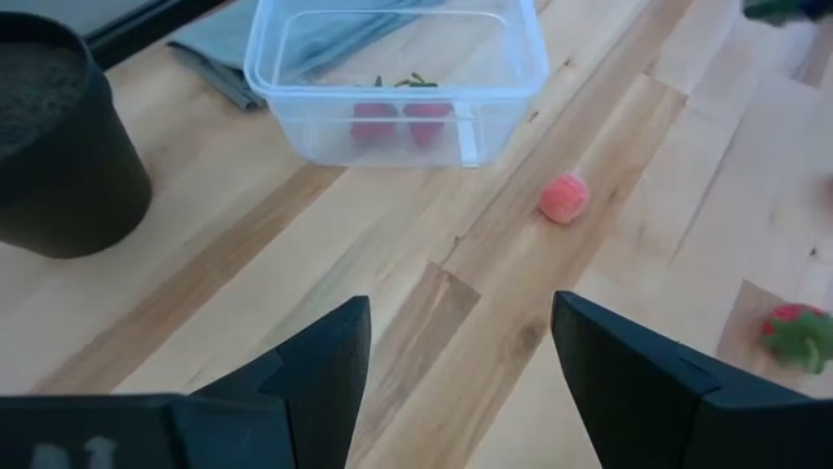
Query: Trimming the image upward from its lower edge, which of the matte pink round toy fruit at [565, 194] or the red strawberry at [785, 313] is the last to be trimmed off?
Result: the matte pink round toy fruit
Query: In the camera image, with column numbers increasing leftward, does the red strawberry at [785, 313] have a larger or smaller column number than the gripper?
Result: smaller
Query: A cursor meant for the matte pink round toy fruit at [565, 194] was placed on the red strawberry at [785, 313] by mistake. Which direction, as seen in this photo, corrects it: right or left?
Result: left
Query: To tow the matte pink round toy fruit at [565, 194] toward the nearer side edge of the picture, do you pull it right?
Result: yes
